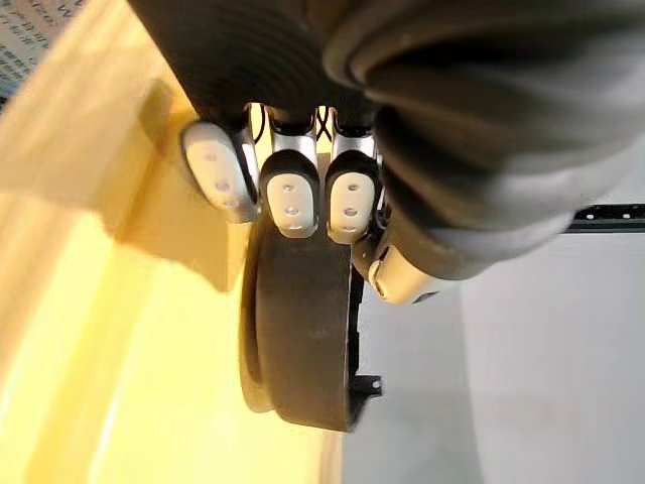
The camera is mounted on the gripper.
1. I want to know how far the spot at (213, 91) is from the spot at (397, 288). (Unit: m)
roughly 0.073 meters
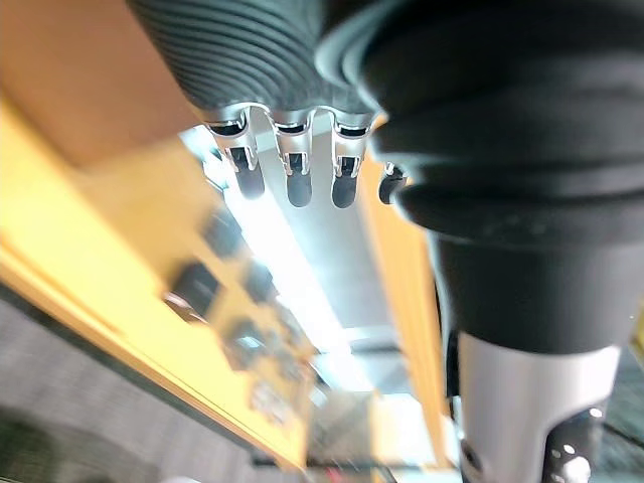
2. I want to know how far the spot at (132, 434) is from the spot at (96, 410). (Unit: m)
roughly 0.105 meters
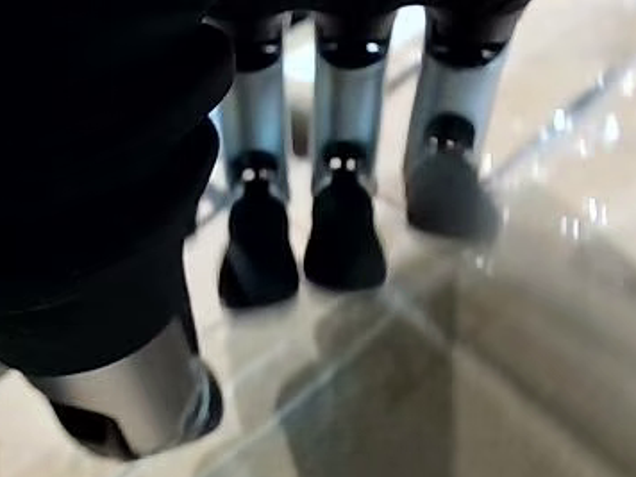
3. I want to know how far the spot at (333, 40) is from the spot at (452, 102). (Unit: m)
roughly 0.030 meters
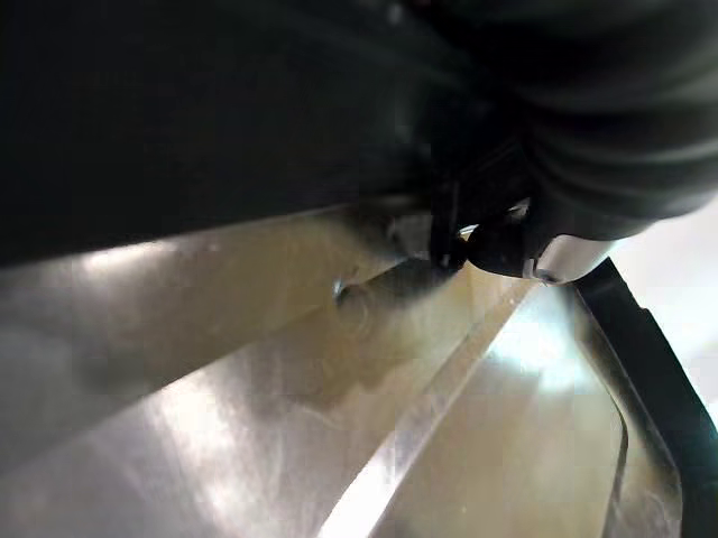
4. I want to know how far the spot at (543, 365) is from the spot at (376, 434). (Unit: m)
roughly 0.090 meters
